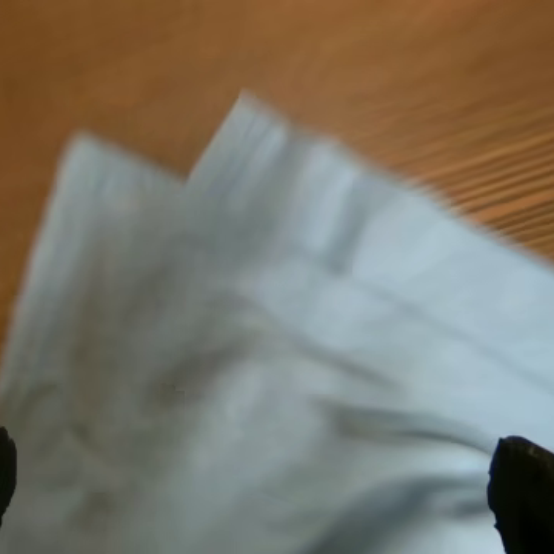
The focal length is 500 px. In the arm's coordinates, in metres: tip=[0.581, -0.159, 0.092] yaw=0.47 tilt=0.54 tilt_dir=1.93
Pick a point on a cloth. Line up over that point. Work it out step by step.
Cloth: pixel (287, 339)
Where the gripper would land: (236, 387)
Offset right in the image: about 0.018 m
Offset up in the image: about 0.019 m
Image right, in the arm's axes = (cos(yaw), sin(yaw)) = (cos(0.47), sin(0.47)) = (0.892, 0.453)
Image up, in the arm's axes = (-sin(yaw), cos(yaw)) = (-0.453, 0.892)
Move = offset right * image right + offset up * image up = 0.018 * (0.892, 0.453) + 0.019 * (-0.453, 0.892) = (0.007, 0.025) m
New position = tip + move = (0.581, -0.159) + (0.007, 0.025) = (0.588, -0.134) m
Length of the move = sqrt(0.007^2 + 0.025^2) = 0.026 m
Lined up to begin with (within 0.02 m)? 0.026 >= 0.02, so no
